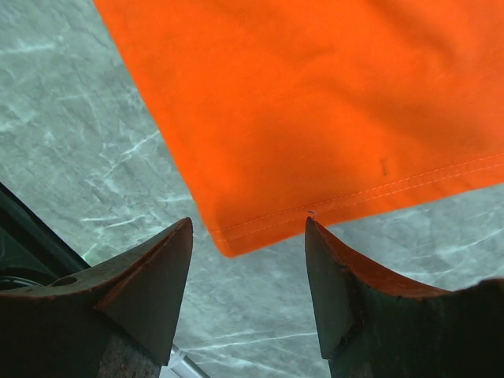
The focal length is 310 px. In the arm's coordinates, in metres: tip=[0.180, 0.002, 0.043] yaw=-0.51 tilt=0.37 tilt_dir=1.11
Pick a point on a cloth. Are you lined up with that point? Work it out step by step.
Cloth: pixel (342, 110)
Going straight down, the gripper lands at: (250, 191)
Gap right in the picture ≈ 0.047 m
Gap up in the picture ≈ 0.046 m
Picture right, in the arm's axes = (cos(yaw), sin(yaw)) = (cos(-0.51), sin(-0.51)) = (0.873, -0.488)
Picture up, in the arm's axes = (-sin(yaw), cos(yaw)) = (0.488, 0.873)
Move = gap right · picture right + gap up · picture up = 0.047 · (0.873, -0.488) + 0.046 · (0.488, 0.873) = (0.063, 0.017) m
New position = tip + move = (0.180, 0.002) + (0.063, 0.017) = (0.243, 0.019) m
Distance to move = √(0.063² + 0.017²) = 0.065 m
Lined up (within 0.02 m)? 0.065 ≥ 0.02, so no
